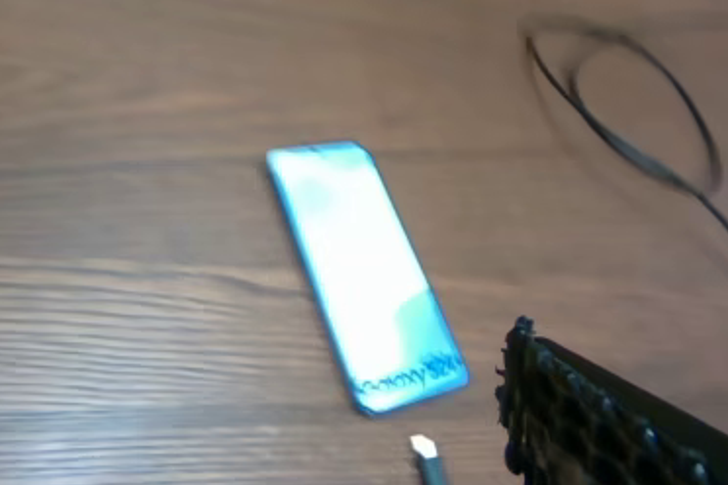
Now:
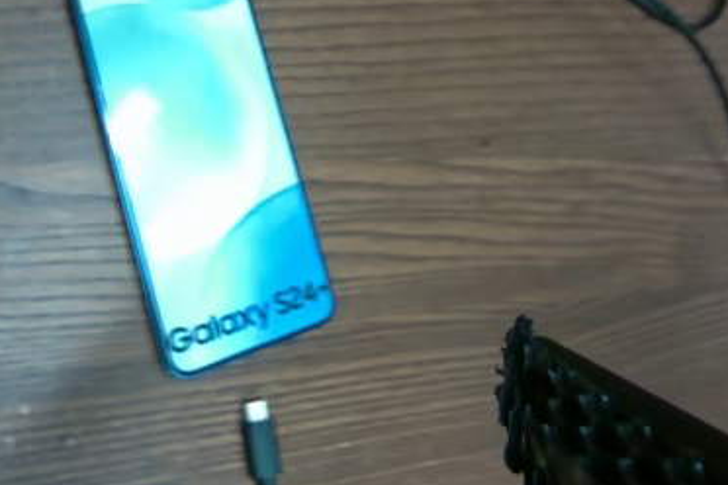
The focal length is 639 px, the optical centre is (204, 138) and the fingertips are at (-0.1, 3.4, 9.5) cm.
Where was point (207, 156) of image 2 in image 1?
[370, 264]
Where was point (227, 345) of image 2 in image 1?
[400, 396]
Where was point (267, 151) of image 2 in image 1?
[405, 264]
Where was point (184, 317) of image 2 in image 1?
[369, 374]
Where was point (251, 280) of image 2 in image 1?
[409, 352]
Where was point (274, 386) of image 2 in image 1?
[438, 436]
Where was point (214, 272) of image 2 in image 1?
[383, 344]
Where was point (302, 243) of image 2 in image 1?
[439, 330]
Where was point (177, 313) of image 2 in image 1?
[362, 371]
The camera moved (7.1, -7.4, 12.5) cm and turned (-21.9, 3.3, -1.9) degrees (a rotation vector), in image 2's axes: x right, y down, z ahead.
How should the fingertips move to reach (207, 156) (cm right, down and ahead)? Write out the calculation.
Same point in image 1: (370, 264)
Lens distortion: small
Without the rotation = (370, 264) rotated by (21.9, -3.3, 1.9) degrees = (330, 21)
Shift in y = 21 - 156 = -135 px
Pixels from centre = 21 - 138 = -117 px
Depth = (focal length * move down - pixels from centre * move ahead) / shift = (639 * (-7.4) - (-117) * 12.5) / (-135) = (-4728.6 - (-1462.5)) / (-135) = -3266.1 / (-135) = 24.2 cm
Right of the camera = (x - centre x) * depth / focal length = (207 - 204) * 24.2 / 639 = 0.1 cm
Down from the camera = (y - centre y) * depth / focal length = (156 - 138) * 24.2 / 639 = 0.7 cm
Offset = (right, down, depth) - fingertips = (0.1, 0.7, 24.2) - (-0.1, 3.4, 9.5) = (0.2, -2.7, 14.7) cm
Between the fingers? no
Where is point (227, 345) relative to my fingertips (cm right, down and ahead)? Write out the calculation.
Same point in image 1: (400, 396)
Lens distortion: small
Without the rotation = (400, 396) rotated by (21.9, -3.3, 1.9) degrees = (343, 142)
Shift in y = 142 - 345 = -203 px
Pixels from centre = 142 - 138 = 4 px
Depth = (focal length * move down - pixels from centre * move ahead) / shift = (639 * (-7.4) - 4 * 12.5) / (-203) = (-4728.6 - 50) / (-203) = -4778.6 / (-203) = 23.5 cm
Right of the camera = (x - centre x) * depth / focal length = (227 - 204) * 23.5 / 639 = 0.8 cm
Down from the camera = (y - centre y) * depth / focal length = (345 - 138) * 23.5 / 639 = 7.6 cm
Offset = (right, down, depth) - fingertips = (0.8, 7.6, 23.5) - (-0.1, 3.4, 9.5) = (0.9, 4.2, 14.0) cm
Between the fingers? no
